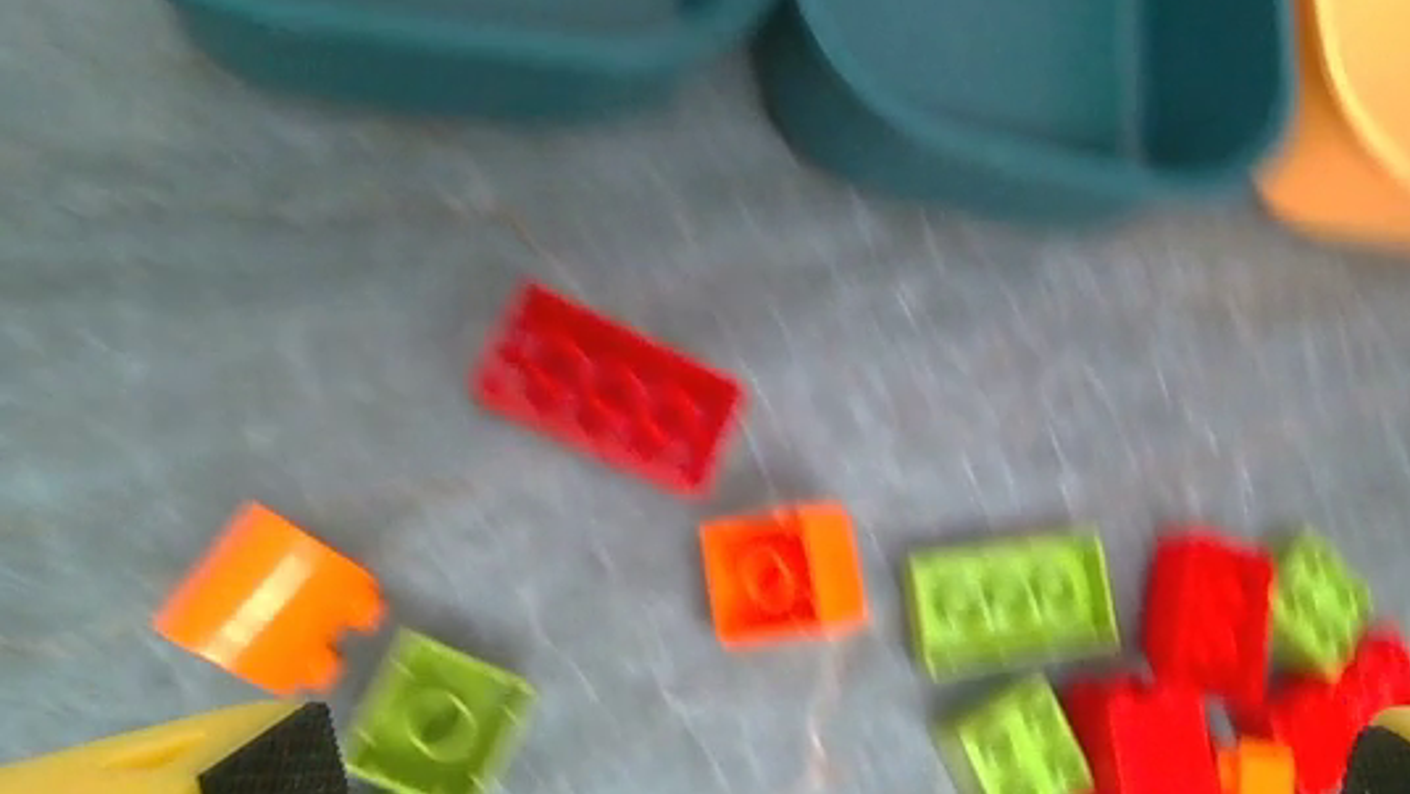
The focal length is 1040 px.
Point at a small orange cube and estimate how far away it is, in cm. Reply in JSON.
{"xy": [272, 598], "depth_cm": 22.5}
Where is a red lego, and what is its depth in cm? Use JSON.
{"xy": [564, 369], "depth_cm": 26.6}
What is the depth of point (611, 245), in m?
0.299
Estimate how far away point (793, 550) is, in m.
0.275
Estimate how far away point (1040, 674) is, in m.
0.314
